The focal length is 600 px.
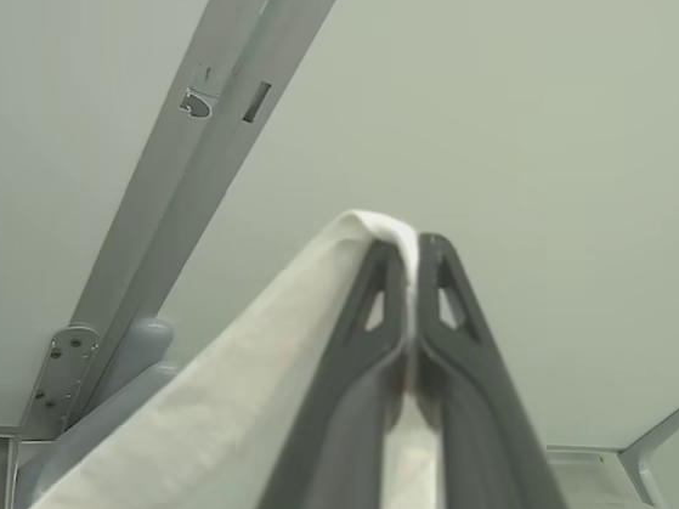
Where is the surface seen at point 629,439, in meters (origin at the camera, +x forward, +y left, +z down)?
(1.136, -0.571, 0.364)

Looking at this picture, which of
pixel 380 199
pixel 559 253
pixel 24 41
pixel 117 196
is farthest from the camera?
pixel 559 253

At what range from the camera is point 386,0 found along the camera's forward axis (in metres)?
0.396

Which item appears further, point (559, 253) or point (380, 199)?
point (559, 253)

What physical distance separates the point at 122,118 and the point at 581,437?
970 mm

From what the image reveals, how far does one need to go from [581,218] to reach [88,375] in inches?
20.42

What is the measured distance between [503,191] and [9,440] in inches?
21.55

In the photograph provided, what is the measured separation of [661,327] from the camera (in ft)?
2.740

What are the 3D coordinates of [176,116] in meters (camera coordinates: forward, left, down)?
(0.416, 0.112, -0.096)

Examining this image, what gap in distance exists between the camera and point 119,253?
0.494 m

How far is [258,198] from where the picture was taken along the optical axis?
493mm

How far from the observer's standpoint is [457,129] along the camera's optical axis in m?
0.491

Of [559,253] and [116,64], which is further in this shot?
[559,253]

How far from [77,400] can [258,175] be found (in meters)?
0.307

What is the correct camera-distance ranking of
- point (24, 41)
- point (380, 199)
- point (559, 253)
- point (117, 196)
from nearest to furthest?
1. point (24, 41)
2. point (117, 196)
3. point (380, 199)
4. point (559, 253)

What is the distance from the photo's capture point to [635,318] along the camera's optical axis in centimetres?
80.0

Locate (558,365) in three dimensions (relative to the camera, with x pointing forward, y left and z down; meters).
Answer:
(0.833, -0.313, 0.158)

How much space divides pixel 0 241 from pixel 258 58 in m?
0.236

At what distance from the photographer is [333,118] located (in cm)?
45.4

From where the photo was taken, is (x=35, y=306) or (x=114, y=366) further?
(x=114, y=366)

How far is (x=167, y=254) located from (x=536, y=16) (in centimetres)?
35.3

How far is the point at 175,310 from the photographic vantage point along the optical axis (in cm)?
56.1

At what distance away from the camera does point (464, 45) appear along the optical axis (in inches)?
17.10
